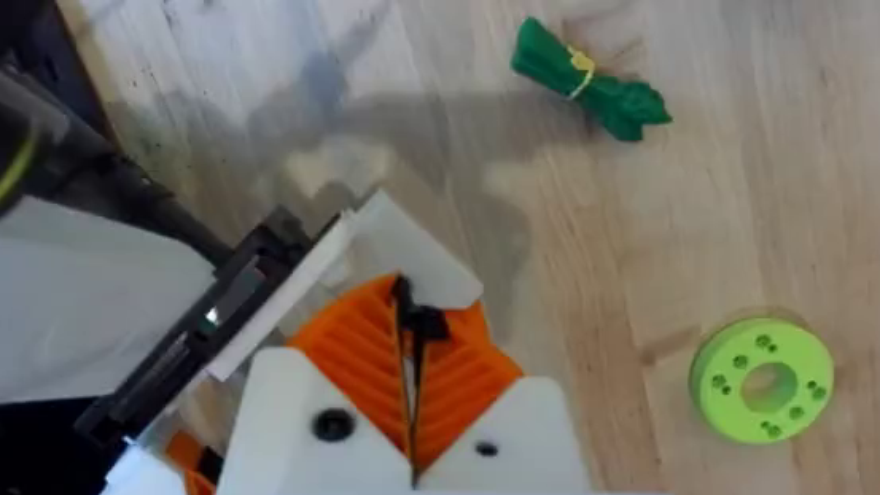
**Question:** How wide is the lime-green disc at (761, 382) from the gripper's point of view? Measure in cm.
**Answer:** 9.1 centimeters

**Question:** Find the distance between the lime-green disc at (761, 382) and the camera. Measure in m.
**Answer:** 0.408 meters

